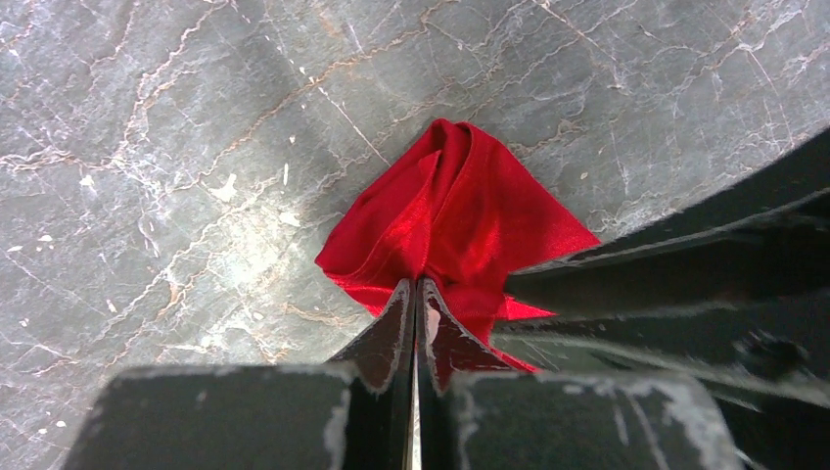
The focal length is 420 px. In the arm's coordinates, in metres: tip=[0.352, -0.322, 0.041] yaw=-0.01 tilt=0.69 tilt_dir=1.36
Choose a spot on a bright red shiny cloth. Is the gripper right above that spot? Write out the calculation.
Bright red shiny cloth: at (456, 220)
Going straight down, the gripper lands at: (405, 267)
Offset right in the picture ≈ 0.017 m
Offset up in the picture ≈ 0.021 m
Picture right, in the arm's axes = (cos(yaw), sin(yaw)) = (cos(-0.01), sin(-0.01)) = (1.000, -0.010)
Picture up, in the arm's axes = (-sin(yaw), cos(yaw)) = (0.010, 1.000)
Move = offset right × picture right + offset up × picture up = 0.017 × (1.000, -0.010) + 0.021 × (0.010, 1.000) = (0.017, 0.021) m
Goal = tip + move = (0.352, -0.322) + (0.017, 0.021) = (0.369, -0.301) m
Length of the move = √(0.017² + 0.021²) = 0.027 m
Lined up (within 0.02 m)? 0.027 ≥ 0.02, so no
